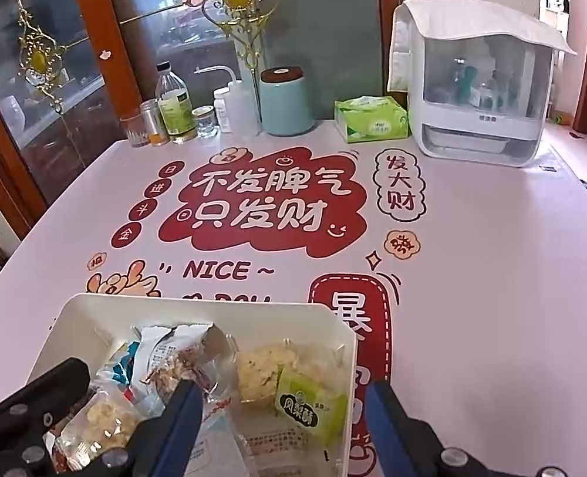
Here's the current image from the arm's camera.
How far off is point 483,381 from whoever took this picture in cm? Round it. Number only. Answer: 31
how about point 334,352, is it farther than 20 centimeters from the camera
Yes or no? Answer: yes
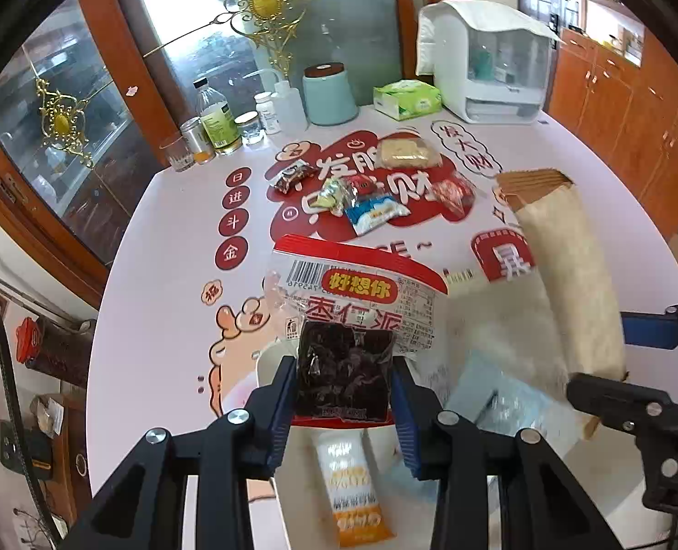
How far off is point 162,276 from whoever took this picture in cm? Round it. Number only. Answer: 40
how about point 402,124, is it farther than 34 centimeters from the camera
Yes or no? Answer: yes
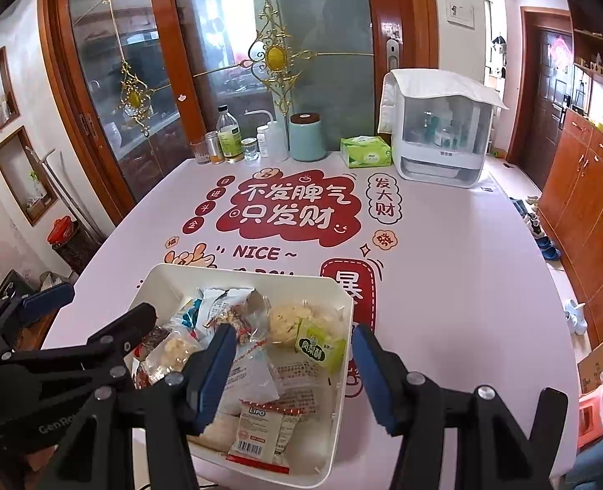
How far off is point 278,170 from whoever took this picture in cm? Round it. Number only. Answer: 73
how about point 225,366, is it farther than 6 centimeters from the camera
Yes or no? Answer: yes
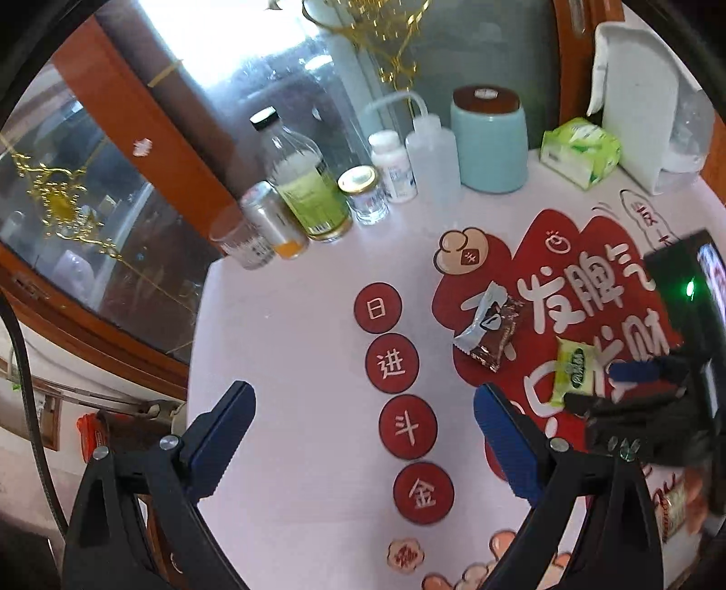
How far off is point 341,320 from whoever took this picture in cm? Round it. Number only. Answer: 32
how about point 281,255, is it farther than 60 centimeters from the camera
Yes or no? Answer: no
